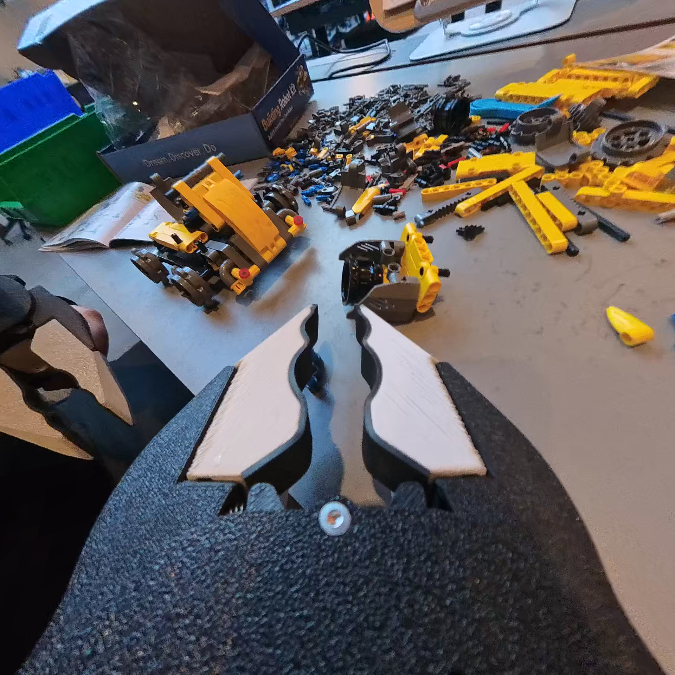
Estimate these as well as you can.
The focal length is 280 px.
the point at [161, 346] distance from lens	23 centimeters
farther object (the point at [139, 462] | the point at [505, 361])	the point at [505, 361]
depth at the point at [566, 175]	20 centimeters
